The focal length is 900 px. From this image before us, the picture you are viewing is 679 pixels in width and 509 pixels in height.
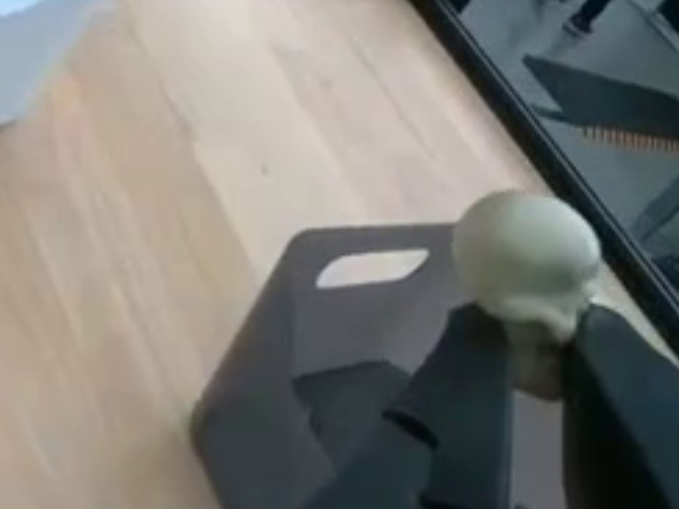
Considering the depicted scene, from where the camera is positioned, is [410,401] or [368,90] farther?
[368,90]

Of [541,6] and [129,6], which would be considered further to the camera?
[541,6]

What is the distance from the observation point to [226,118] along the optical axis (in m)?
0.469

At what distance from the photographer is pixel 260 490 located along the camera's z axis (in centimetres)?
29.3

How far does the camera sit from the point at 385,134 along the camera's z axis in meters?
0.556

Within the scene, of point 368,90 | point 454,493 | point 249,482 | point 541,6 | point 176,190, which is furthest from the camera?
point 541,6

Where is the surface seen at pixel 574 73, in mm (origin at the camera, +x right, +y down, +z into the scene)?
(927, -711, 3457)

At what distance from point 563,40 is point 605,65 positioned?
8.70 inches

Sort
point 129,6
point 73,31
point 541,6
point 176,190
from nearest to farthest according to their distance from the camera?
1. point 73,31
2. point 176,190
3. point 129,6
4. point 541,6

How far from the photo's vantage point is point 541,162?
65.0cm

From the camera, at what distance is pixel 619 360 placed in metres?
0.087

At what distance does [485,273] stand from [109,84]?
0.359 metres

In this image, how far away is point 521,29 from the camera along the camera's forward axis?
3.451 metres

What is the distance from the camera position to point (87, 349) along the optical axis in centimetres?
32.6

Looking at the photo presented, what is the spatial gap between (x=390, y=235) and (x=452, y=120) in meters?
0.313

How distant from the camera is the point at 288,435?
0.918 ft

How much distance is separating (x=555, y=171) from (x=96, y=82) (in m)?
0.344

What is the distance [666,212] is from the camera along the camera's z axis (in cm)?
300.5

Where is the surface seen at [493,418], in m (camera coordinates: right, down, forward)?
(0.013, 0.014, 0.076)

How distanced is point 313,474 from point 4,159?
7.15 inches

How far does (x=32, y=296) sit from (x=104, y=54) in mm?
161

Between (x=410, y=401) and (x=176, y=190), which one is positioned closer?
(x=410, y=401)

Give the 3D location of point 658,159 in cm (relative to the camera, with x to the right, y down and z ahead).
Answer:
(123.2, -36.4, 338.2)
